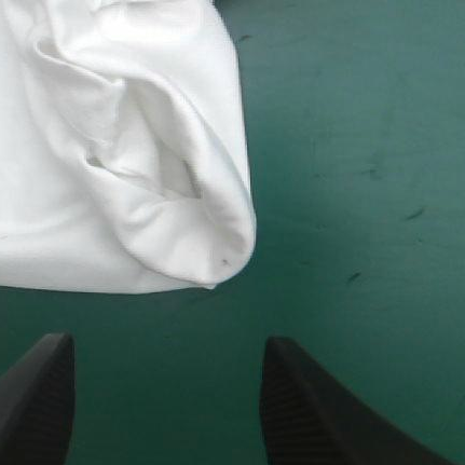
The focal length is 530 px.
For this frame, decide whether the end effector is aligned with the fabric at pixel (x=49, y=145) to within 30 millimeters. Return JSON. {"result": false}
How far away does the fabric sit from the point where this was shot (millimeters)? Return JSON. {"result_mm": 196}
